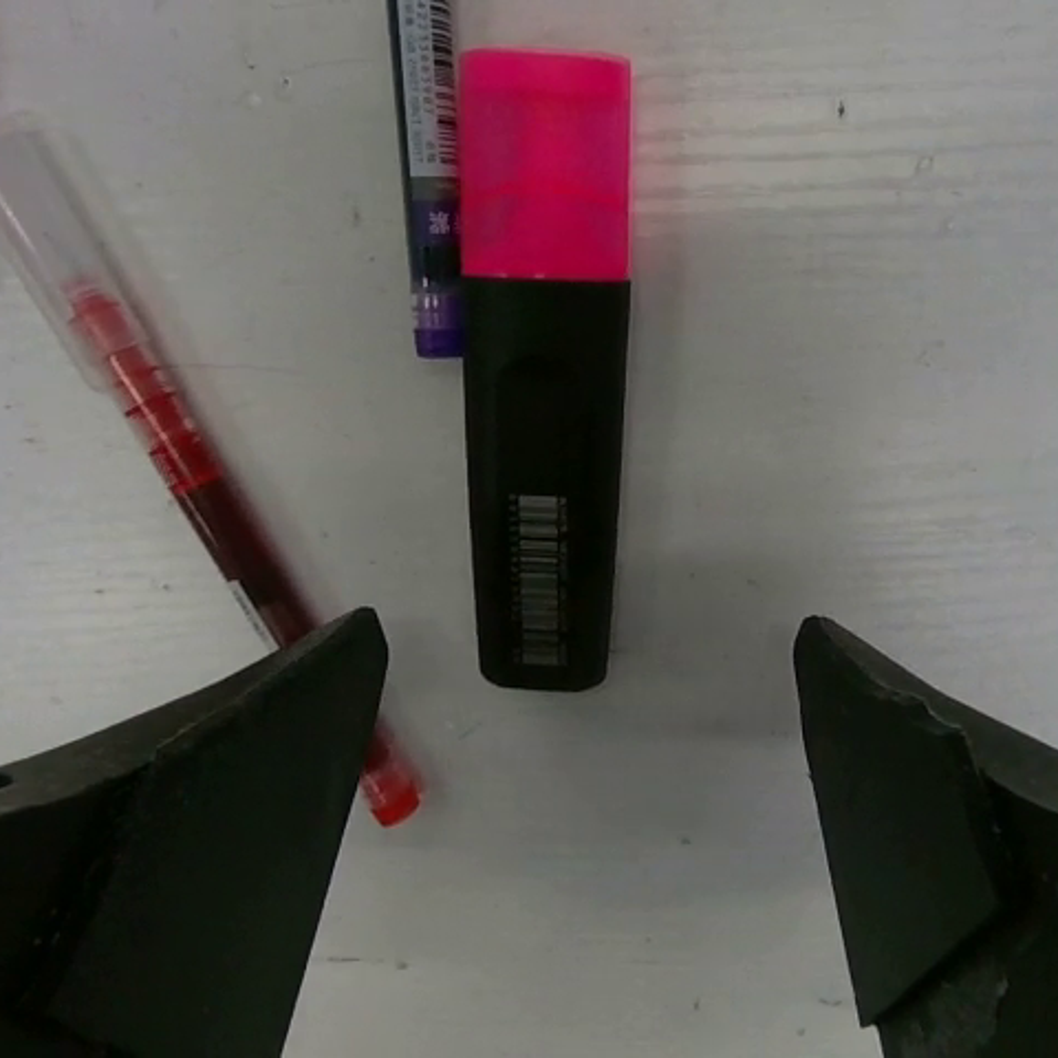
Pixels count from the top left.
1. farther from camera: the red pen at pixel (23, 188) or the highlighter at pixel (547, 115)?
The red pen.
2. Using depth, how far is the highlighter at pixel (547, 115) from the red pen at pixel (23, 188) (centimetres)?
9.5cm.
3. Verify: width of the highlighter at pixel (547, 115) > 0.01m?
Yes.
